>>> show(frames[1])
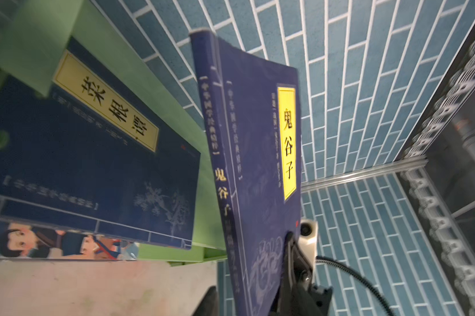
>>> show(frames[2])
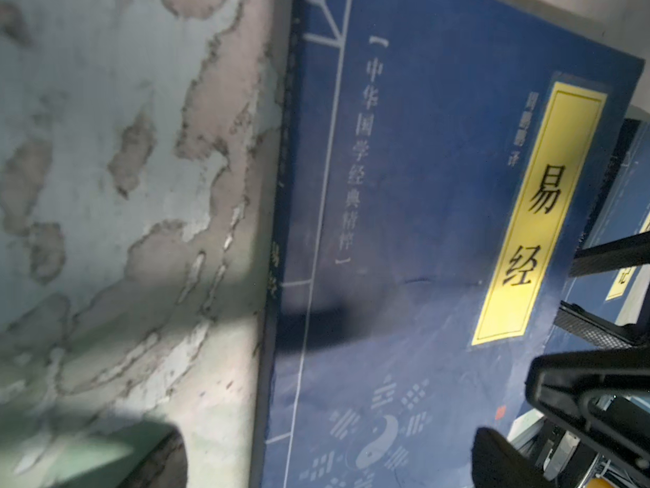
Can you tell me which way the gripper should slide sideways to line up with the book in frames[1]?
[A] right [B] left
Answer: [B]
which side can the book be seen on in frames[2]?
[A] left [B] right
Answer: [B]
